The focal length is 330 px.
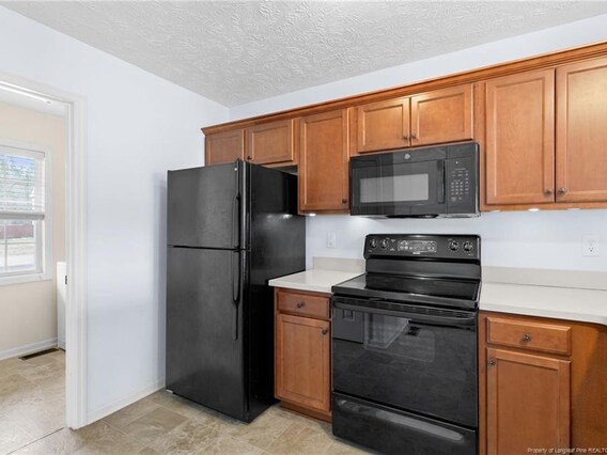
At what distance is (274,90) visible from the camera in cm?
292

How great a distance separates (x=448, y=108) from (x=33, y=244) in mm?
4068

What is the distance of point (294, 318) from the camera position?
7.18 feet

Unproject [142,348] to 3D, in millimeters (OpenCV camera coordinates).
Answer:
(-1231, 927, 2514)

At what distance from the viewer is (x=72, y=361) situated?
2.12 metres

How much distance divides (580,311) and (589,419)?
1.53 ft

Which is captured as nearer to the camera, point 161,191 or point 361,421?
point 361,421

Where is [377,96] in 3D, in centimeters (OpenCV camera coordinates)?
(50, -88, 221)

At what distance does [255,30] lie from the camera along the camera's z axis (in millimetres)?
2022

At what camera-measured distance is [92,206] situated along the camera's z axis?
219cm

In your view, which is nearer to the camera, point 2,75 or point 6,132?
point 2,75

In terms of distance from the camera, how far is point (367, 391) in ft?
6.16

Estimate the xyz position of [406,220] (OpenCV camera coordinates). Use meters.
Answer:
(0.76, -0.05, 2.45)

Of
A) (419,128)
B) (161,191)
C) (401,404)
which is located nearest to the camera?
(401,404)

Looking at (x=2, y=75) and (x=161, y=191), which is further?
(x=161, y=191)

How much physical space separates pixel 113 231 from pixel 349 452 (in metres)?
2.08

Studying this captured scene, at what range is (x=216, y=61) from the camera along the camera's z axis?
94.1 inches

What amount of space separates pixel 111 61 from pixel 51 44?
1.23 feet

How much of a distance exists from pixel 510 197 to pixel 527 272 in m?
0.54

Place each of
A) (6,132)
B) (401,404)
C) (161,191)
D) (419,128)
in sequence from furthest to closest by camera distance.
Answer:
(6,132)
(161,191)
(419,128)
(401,404)

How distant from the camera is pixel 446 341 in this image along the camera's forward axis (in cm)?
166

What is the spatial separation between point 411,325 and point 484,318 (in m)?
0.34

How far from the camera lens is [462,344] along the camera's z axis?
163cm
